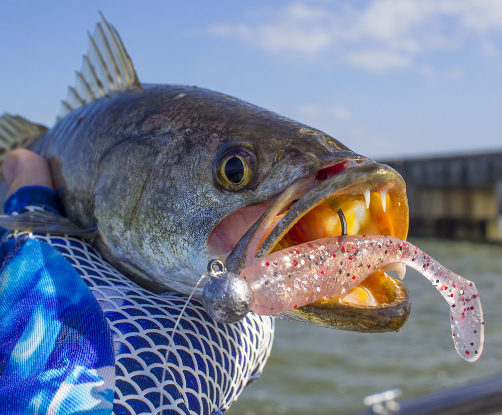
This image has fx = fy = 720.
Euclidean the spot at column 78, row 183–the curly tail lure at column 337, row 279	5.5 inches
range to the curly tail lure at column 337, row 279	8.2 inches
nearer the camera, the spot at column 73, row 302 or the spot at column 141, row 109	the spot at column 73, row 302
camera range to the spot at column 78, row 183	12.0 inches
measured depth of the spot at column 79, row 210	11.8 inches
